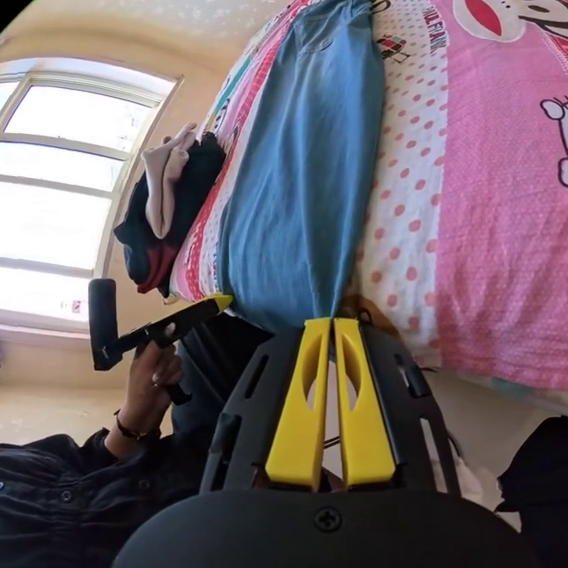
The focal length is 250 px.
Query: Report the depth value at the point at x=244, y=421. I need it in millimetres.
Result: It's roughly 69 mm from the lens.
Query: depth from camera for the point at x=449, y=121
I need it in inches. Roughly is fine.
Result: 5 in or so.
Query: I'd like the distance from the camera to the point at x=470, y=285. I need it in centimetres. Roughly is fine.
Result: It's about 11 cm away.
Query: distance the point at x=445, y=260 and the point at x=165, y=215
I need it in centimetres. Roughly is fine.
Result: Somewhere around 65 cm.
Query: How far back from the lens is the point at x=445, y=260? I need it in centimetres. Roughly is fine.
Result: Its depth is about 13 cm.
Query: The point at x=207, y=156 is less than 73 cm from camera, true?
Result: Yes.
